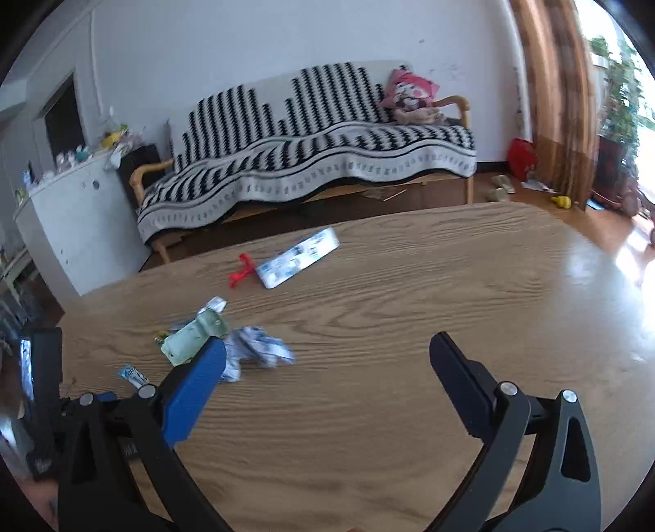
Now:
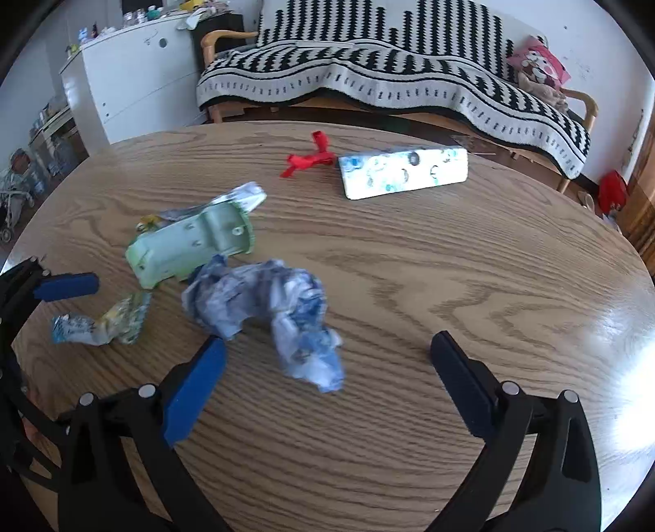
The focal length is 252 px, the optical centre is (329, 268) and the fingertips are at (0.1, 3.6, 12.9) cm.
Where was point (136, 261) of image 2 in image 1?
[167, 353]
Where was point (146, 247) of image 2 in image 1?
[168, 346]
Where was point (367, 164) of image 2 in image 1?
[272, 265]
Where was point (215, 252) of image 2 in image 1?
[208, 337]
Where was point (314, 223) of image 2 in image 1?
[254, 307]
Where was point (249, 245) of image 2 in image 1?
[226, 328]
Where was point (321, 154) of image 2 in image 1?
[248, 267]
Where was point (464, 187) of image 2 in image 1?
[338, 251]
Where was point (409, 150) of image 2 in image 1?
[295, 246]
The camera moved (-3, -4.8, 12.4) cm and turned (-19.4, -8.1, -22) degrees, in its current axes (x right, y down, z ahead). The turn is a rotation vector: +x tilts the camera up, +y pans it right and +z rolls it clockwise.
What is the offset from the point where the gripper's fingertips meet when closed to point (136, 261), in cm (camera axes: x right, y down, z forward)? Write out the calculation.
Same point in image 1: (167, 353)
Lens distortion: too large to triangulate
Estimated depth ≈ 11.8 cm
Right of the camera ≈ -11.5 cm
Down from the camera ≈ -0.4 cm
Offset = (right, down, depth) - fingertips = (-11.5, -0.4, 11.8) - (0.1, 3.6, 12.9) = (-11.6, -4.0, -1.1) cm
Between the fingers? no
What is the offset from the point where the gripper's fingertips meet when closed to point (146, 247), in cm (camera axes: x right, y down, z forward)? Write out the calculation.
Same point in image 1: (168, 346)
Lens distortion: too large to triangulate
Estimated depth ≈ 12.1 cm
Right of the camera ≈ -10.9 cm
Down from the camera ≈ -1.3 cm
Offset = (right, down, depth) - fingertips = (-10.9, -1.3, 12.1) - (0.1, 3.6, 12.9) = (-11.0, -4.9, -0.8) cm
Between the fingers? no
